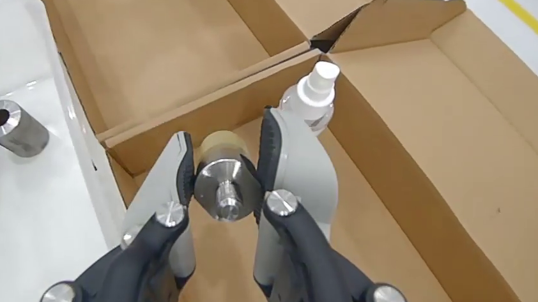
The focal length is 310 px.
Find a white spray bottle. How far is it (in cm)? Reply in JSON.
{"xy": [313, 99], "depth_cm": 20.1}
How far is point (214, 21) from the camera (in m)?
0.383
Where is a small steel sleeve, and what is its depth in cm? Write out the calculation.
Pixel: (15, 125)
Edge pixels: (3, 146), (25, 110)
Span in the image = √((25 − 3)² + (146 − 110)²) = 42 px
Actual span ≈ 3.8 cm
Distance from the camera = focal length × actual span ÷ span in the image = 310 × 3.8 ÷ 42 = 28.0 cm
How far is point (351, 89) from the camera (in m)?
0.274
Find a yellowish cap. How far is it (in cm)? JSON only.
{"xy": [222, 175], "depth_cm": 10.6}
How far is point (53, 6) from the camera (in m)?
0.368
